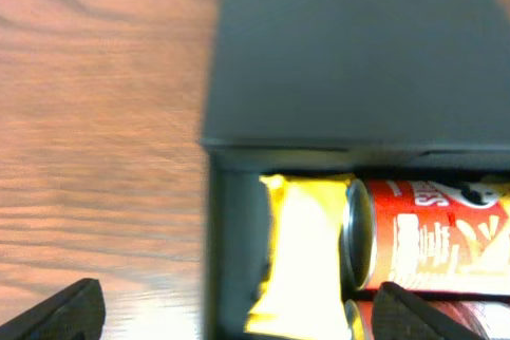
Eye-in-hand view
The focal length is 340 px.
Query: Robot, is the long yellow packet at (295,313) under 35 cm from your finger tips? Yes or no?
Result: yes
